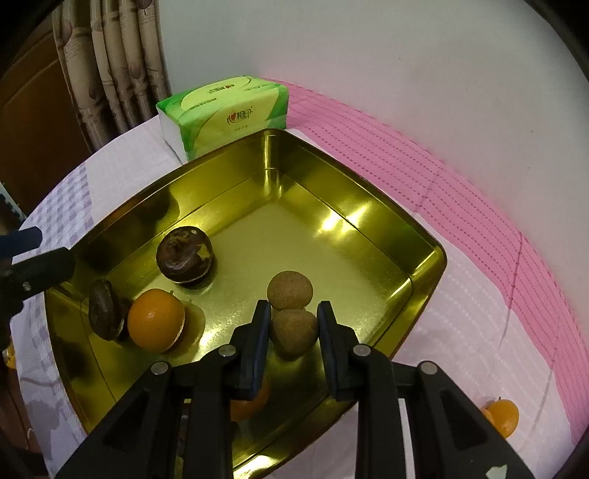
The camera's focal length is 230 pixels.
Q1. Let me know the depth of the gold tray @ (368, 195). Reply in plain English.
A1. Estimated at 17.3 cm.

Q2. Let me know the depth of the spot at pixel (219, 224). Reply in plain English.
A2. Estimated at 19.9 cm.

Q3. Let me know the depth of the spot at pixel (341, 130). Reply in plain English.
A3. Estimated at 29.6 cm.

